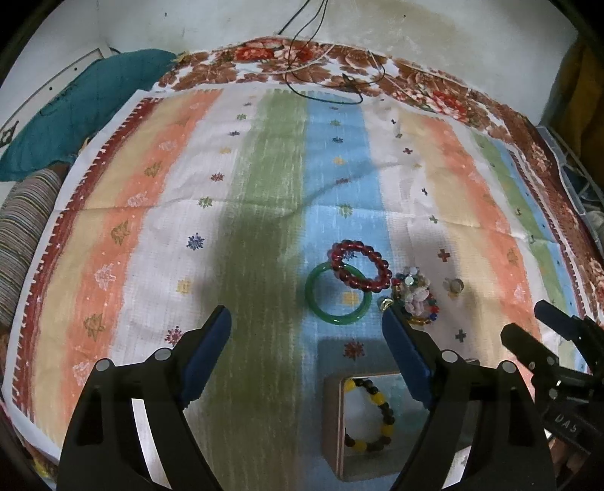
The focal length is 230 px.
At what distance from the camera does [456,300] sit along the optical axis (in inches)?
10.04

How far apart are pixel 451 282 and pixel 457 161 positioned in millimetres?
326

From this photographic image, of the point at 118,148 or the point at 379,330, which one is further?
the point at 118,148

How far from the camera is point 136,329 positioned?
0.20m

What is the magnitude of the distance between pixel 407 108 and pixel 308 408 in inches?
27.37

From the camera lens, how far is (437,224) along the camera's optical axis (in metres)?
0.31

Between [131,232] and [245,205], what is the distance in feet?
0.56

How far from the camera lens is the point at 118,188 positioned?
293mm

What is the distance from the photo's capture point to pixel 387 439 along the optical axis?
0.559 feet

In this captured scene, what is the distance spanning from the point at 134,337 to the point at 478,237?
508 millimetres

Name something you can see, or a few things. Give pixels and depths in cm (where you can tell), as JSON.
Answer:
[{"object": "red bead bracelet", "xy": [358, 266]}, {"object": "yellow-and-black bead bracelet", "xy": [371, 416]}, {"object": "striped cloth", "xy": [265, 181], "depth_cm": 32.2}, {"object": "green bangle", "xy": [337, 294]}, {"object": "open box", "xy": [332, 422], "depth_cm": 14.8}]

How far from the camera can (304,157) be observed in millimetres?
356

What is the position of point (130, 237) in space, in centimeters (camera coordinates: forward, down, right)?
(25.1, -1.6, -24.0)

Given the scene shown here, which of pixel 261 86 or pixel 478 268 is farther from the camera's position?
pixel 261 86

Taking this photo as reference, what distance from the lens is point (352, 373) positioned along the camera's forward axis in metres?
0.21

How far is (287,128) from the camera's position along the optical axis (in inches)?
15.51

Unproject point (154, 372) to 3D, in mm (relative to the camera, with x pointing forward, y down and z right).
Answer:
(60, 43, -53)

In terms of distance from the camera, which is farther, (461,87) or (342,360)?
(461,87)
